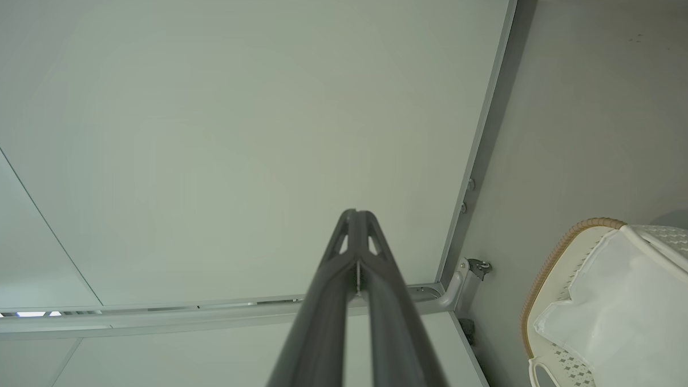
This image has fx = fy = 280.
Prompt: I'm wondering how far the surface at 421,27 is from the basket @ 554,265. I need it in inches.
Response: 20.6

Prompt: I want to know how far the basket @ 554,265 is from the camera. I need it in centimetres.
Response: 41.9

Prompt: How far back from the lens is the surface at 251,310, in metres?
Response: 0.908

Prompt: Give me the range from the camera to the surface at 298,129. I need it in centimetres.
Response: 69.1

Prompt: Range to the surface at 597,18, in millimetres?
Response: 463

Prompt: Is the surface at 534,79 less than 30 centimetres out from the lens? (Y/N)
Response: N.

